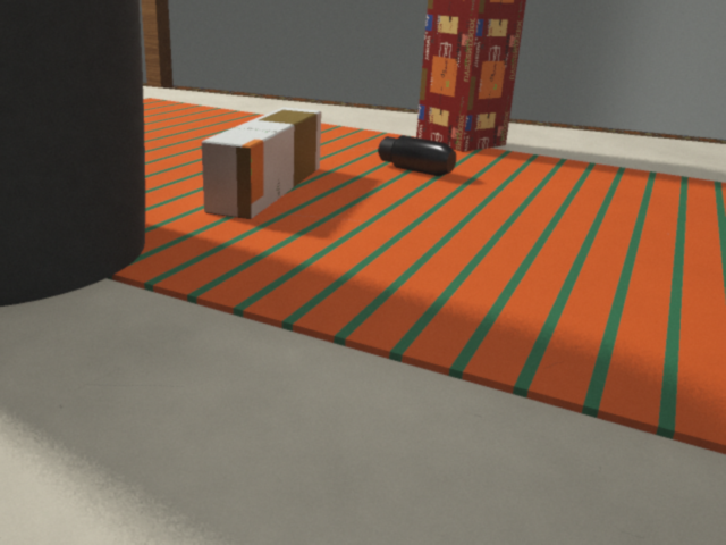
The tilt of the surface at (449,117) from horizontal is 90°.
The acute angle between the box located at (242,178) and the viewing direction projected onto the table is 13°.
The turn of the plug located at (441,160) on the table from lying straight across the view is 33°.
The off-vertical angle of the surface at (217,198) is 0°.
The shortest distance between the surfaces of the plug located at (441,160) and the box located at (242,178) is 41 mm.
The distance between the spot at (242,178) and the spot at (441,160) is 146 mm.
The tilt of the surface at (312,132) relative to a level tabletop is 90°.
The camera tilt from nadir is 67°.
